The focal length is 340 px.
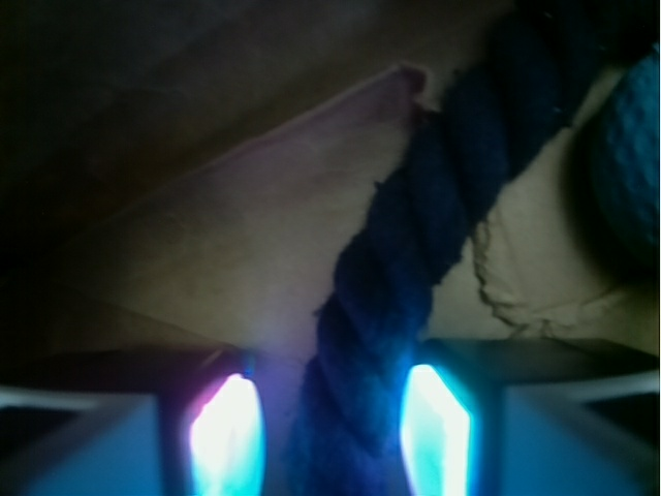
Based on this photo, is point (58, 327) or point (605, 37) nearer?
point (605, 37)

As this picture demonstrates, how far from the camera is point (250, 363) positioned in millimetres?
65

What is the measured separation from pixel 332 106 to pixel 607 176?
49 millimetres

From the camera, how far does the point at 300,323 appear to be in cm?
6.4

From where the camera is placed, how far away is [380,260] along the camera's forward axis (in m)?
0.061

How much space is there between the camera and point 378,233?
0.061m

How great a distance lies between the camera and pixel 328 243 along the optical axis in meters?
0.063

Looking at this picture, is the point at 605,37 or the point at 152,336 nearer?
the point at 605,37

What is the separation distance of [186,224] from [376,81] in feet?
0.149

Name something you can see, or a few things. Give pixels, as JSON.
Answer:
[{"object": "blue rope", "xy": [412, 258]}]

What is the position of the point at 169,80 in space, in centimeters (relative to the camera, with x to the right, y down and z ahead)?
(-2.6, -3.2, 6.0)

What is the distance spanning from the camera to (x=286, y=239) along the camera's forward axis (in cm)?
6.4

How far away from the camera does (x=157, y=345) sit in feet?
0.222

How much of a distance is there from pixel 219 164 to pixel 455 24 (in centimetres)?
5.2

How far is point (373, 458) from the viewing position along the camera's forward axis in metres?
0.065

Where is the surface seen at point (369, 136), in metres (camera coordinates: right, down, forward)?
(0.010, -0.022, 0.063)

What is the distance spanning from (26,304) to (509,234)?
10.1 cm
